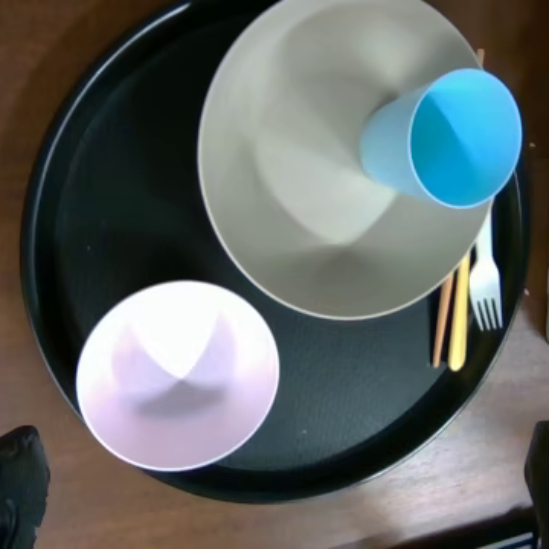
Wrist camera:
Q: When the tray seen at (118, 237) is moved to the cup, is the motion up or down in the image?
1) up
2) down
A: 1
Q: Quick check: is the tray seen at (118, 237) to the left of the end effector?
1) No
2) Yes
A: 2
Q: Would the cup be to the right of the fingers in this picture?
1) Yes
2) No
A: 1
